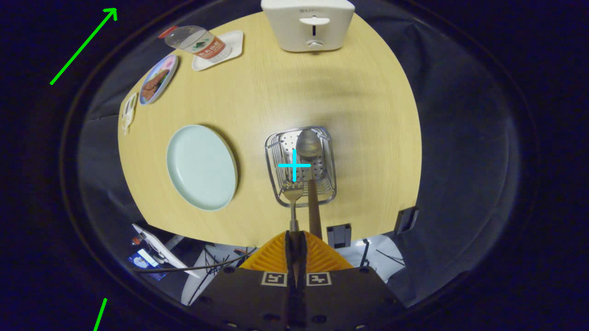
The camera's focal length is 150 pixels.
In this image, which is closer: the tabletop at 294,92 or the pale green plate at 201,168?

the tabletop

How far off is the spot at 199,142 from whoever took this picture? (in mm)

about 252 mm

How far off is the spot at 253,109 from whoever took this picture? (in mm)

about 238 mm

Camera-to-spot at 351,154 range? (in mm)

about 252 mm

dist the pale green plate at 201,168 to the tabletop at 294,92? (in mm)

about 256 mm

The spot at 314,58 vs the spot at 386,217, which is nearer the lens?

the spot at 314,58

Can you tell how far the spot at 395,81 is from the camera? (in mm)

about 202 mm

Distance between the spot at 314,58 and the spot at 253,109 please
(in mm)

about 166 mm

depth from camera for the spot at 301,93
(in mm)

about 226 mm

